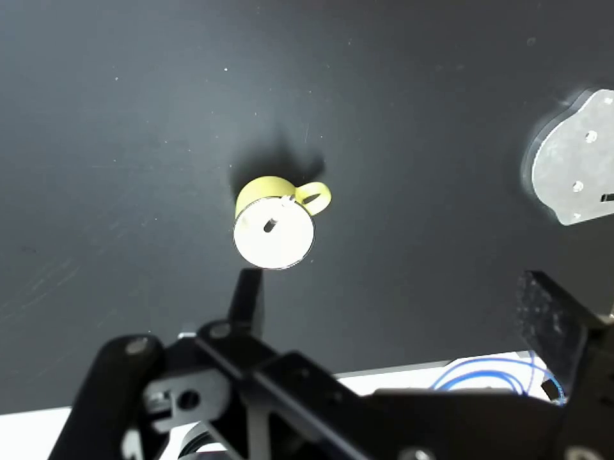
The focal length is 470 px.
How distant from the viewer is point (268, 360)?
0.097 m

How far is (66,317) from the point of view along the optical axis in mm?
651

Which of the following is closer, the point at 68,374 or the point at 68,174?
the point at 68,174

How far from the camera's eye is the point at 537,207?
2.236 feet

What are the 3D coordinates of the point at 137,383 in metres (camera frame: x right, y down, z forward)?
(-0.035, 0.031, 0.096)

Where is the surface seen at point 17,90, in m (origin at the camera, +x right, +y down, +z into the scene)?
(-0.317, -0.153, 0.513)

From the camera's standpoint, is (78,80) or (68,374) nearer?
(78,80)

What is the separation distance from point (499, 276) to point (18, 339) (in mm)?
713

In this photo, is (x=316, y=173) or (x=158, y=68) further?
(x=316, y=173)

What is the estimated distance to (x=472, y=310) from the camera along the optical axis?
0.756 meters

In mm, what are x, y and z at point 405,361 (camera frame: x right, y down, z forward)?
(164, 221, 786)

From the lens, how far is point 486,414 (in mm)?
90

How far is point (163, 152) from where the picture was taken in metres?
0.567

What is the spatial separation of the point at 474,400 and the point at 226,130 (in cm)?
51.3

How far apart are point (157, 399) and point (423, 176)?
569 mm

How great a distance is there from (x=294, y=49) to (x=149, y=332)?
442 millimetres

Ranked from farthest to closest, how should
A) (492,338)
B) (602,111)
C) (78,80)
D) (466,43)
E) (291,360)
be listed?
(492,338), (602,111), (466,43), (78,80), (291,360)

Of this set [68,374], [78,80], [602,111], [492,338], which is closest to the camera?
[78,80]

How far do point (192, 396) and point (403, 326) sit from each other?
2.207 ft

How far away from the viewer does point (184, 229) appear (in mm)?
616

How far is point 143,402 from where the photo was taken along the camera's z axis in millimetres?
96

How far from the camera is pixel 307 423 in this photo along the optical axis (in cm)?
8.0

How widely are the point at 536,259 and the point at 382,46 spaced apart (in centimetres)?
41.0
